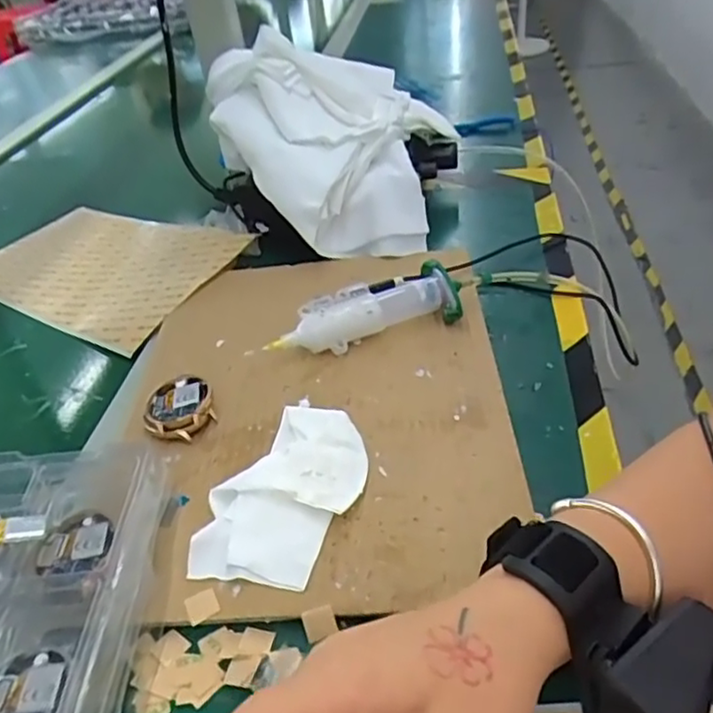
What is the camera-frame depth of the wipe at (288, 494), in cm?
36.4
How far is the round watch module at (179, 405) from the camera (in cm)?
42.3
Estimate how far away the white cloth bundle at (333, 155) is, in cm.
59.7
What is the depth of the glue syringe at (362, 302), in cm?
47.4
